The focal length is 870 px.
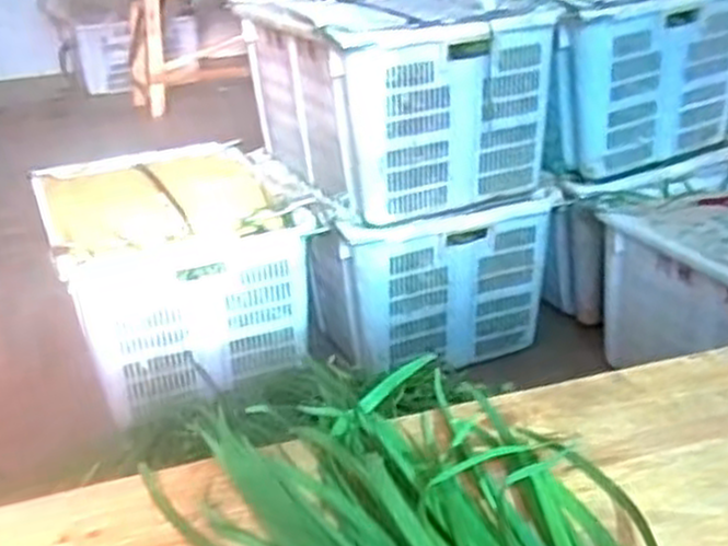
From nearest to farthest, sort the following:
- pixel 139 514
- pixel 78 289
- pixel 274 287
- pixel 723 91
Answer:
pixel 139 514
pixel 78 289
pixel 274 287
pixel 723 91

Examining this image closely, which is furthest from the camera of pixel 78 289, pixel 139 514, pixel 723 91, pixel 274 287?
pixel 723 91

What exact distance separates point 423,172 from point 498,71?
23.2 centimetres

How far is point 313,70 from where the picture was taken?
166.6 centimetres

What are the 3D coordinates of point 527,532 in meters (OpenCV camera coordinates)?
(0.092, 0.146, 0.483)

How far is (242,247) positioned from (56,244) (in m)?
0.341

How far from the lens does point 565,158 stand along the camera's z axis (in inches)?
75.02

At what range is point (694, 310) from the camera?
1554 millimetres

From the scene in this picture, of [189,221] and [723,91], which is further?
[723,91]

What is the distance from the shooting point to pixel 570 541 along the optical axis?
470mm

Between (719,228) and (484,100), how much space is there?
1.603 ft

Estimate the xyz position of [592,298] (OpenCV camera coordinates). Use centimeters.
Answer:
(53.2, 5.8, 200.2)

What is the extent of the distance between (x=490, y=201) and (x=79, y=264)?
79.8 cm

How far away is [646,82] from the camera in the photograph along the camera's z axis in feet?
5.981

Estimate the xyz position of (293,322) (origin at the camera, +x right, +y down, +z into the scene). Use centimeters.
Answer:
(-14.0, 9.9, 174.4)

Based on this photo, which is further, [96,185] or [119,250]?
[96,185]

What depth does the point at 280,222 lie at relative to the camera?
5.612ft

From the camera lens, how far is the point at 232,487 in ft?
1.786

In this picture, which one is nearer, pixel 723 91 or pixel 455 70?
pixel 455 70

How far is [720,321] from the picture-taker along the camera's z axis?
149.7cm

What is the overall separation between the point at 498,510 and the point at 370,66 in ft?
3.671

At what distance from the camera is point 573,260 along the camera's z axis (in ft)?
6.553

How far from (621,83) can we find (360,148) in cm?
60.0
